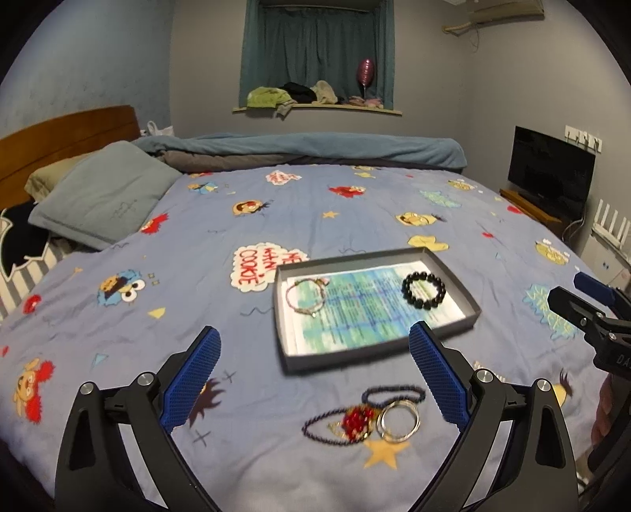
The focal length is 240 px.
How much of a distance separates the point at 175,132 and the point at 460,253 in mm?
2539

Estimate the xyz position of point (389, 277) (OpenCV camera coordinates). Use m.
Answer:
(0.136, 0.031, 0.434)

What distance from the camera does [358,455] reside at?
189 millimetres

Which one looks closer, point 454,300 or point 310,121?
point 454,300

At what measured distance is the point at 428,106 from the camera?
1936mm

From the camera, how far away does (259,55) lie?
1.75 m

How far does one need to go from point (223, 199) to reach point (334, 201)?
370 mm

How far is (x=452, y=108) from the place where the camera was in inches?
75.57

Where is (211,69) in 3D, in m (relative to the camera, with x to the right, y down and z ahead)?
(-0.966, -1.766, 1.579)

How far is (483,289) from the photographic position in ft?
1.26

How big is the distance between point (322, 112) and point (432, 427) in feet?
7.85

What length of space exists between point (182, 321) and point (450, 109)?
2.87 m

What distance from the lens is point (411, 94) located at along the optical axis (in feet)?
6.14

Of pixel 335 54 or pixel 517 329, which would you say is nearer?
pixel 517 329

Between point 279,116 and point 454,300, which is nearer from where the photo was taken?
point 454,300

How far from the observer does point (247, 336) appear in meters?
0.33

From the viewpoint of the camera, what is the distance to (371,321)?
13.81 inches

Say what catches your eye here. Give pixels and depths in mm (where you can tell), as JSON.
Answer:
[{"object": "grey pillow", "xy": [103, 196]}, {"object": "black bead bracelet", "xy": [424, 289]}, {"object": "blue cartoon bedsheet", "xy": [196, 275], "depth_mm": 433}, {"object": "pink cord bracelet", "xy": [305, 297]}, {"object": "TV", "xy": [550, 173]}, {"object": "grey tray", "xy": [378, 352], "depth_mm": 287}]
